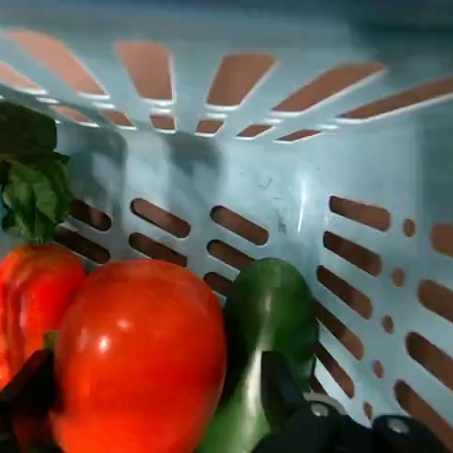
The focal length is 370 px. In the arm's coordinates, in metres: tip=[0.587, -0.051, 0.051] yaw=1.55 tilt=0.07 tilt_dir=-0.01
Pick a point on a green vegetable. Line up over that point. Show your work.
Green vegetable: pixel (270, 320)
Where the gripper would land: (160, 356)
Gap right in the picture ≈ 0.049 m
Gap up in the picture ≈ 0.012 m
Picture right, in the arm's axes = (cos(yaw), sin(yaw)) = (cos(1.55), sin(1.55)) = (0.021, 1.000)
Picture up, in the arm's axes = (-sin(yaw), cos(yaw)) = (-1.000, 0.021)
Move = gap right × picture right + gap up × picture up = 0.049 × (0.021, 1.000) + 0.012 × (-1.000, 0.021) = (-0.011, 0.049) m
Goal = tip + move = (0.587, -0.051) + (-0.011, 0.049) = (0.576, -0.002) m
Length of the move = √((-0.011)² + 0.049²) = 0.050 m
Already lined up (within 0.02 m)? 0.050 ≥ 0.02, so no
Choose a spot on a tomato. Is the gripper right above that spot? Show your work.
Tomato: pixel (137, 359)
Where the gripper would land: (160, 356)
Gap right in the picture ≈ -0.006 m
Gap up in the picture ≈ 0.015 m
Picture right, in the arm's axes = (cos(yaw), sin(yaw)) = (cos(1.55), sin(1.55)) = (0.021, 1.000)
Picture up, in the arm's axes = (-sin(yaw), cos(yaw)) = (-1.000, 0.021)
Move = gap right × picture right + gap up × picture up = -0.006 × (0.021, 1.000) + 0.015 × (-1.000, 0.021) = (-0.015, -0.006) m
Goal = tip + move = (0.587, -0.051) + (-0.015, -0.006) = (0.572, -0.057) m
Length of the move = √((-0.015)² + (-0.006)²) = 0.016 m
Lined up (within 0.02 m)? 0.016 < 0.02, so yes
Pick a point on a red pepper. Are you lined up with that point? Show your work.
Red pepper: pixel (27, 292)
Where the gripper would land: (160, 356)
Gap right in the picture ≈ -0.056 m
Gap up in the picture ≈ 0.029 m
Picture right, in the arm's axes = (cos(yaw), sin(yaw)) = (cos(1.55), sin(1.55)) = (0.021, 1.000)
Picture up, in the arm's axes = (-sin(yaw), cos(yaw)) = (-1.000, 0.021)
Move = gap right × picture right + gap up × picture up = -0.056 × (0.021, 1.000) + 0.029 × (-1.000, 0.021) = (-0.030, -0.055) m
Goal = tip + move = (0.587, -0.051) + (-0.030, -0.055) = (0.557, -0.106) m
Length of the move = √((-0.030)² + (-0.055)²) = 0.063 m
Lined up (within 0.02 m)? 0.063 ≥ 0.02, so no
